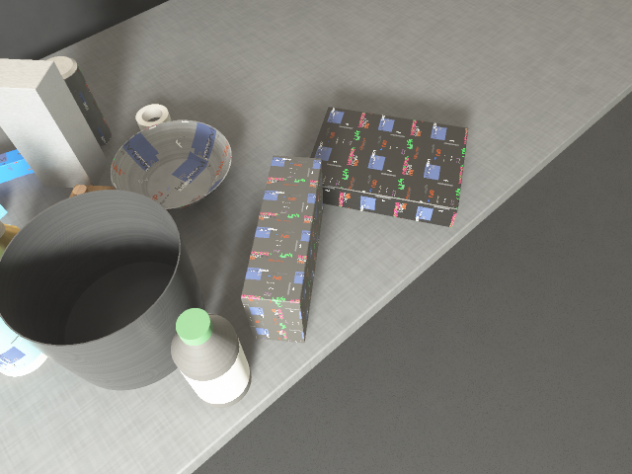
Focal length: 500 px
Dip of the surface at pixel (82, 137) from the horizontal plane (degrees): 90
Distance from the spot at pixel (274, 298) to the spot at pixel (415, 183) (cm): 27
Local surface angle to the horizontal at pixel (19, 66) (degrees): 0
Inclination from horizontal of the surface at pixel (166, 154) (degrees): 46
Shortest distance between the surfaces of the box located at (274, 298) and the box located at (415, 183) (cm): 1
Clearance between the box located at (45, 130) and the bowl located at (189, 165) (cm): 4
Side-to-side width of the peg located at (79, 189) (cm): 2
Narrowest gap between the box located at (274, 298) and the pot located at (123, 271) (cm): 6
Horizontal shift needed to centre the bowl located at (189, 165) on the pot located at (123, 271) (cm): 21
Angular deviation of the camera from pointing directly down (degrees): 34
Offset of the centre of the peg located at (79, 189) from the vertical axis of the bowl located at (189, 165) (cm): 12
